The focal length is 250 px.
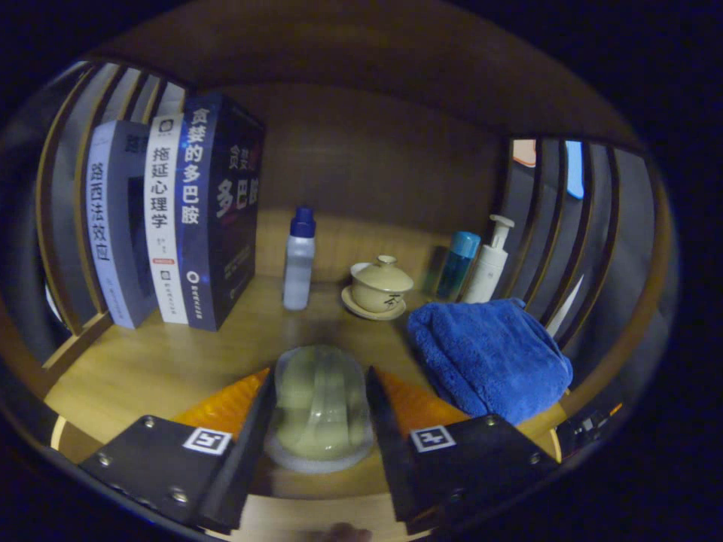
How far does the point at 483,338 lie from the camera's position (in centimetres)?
19.5

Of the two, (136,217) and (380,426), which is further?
(136,217)

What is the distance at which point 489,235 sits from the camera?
418mm

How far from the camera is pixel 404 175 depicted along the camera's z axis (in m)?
0.35

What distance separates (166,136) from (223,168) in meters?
0.07

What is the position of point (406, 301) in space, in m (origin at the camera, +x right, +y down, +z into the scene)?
(0.069, 0.052, 0.367)

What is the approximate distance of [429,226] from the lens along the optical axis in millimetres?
391

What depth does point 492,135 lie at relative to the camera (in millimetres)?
338

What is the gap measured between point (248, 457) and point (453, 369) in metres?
0.18

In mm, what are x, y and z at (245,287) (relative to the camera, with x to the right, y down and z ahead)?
(-153, 24, 300)

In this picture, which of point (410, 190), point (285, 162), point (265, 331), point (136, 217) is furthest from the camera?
point (410, 190)

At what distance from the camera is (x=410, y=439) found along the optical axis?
2.59 inches

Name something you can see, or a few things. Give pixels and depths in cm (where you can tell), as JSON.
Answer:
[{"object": "lidded tea cup", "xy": [380, 284], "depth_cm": 28.9}, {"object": "teal bottle", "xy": [458, 265], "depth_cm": 34.1}, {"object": "wooden countertop", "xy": [168, 361], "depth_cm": 15.0}, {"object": "slatted side panel", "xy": [77, 188]}, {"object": "clear container", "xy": [322, 403]}, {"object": "white pump bottle", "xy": [489, 262], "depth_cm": 33.7}]

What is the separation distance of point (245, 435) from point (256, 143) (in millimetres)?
303

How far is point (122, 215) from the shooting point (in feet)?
0.43

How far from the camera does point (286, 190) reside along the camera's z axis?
32.2 cm

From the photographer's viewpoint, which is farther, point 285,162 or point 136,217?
point 285,162

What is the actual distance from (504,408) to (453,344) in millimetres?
85
